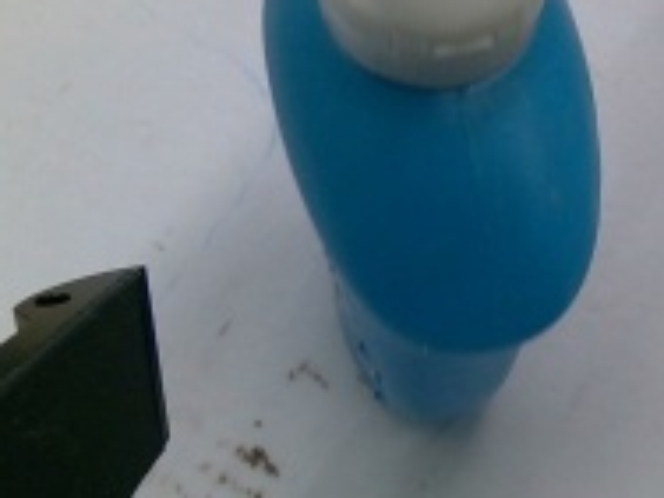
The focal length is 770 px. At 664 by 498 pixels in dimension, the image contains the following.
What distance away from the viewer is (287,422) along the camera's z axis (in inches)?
10.54

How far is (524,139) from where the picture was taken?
111 mm

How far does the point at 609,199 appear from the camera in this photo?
28.3 cm

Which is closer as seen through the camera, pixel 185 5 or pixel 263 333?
pixel 263 333

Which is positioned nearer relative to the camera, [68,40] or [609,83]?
[609,83]

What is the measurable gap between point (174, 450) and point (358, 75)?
19.1cm

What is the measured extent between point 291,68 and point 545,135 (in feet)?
0.13

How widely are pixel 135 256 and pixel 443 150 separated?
0.653 feet

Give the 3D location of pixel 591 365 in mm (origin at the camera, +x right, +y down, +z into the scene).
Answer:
(94, 42, 264)

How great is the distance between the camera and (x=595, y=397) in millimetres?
261

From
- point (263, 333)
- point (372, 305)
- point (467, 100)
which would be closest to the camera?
point (467, 100)

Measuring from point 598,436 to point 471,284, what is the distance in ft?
0.55

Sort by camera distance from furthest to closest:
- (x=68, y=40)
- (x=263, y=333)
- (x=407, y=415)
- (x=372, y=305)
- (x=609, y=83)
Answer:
(x=68, y=40) > (x=609, y=83) > (x=263, y=333) > (x=407, y=415) > (x=372, y=305)

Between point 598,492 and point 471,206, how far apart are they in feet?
0.59

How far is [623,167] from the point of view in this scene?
286 millimetres

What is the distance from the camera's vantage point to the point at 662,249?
0.28 metres

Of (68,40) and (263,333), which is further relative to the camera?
(68,40)

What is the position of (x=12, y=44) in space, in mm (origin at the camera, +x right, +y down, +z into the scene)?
(-121, -79, 320)

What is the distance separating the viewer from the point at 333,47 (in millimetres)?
111

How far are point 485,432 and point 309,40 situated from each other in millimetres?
183

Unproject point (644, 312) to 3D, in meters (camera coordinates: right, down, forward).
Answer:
(0.116, 0.023, 0.268)

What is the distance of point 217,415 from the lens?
270 millimetres

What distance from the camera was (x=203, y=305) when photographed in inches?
11.14
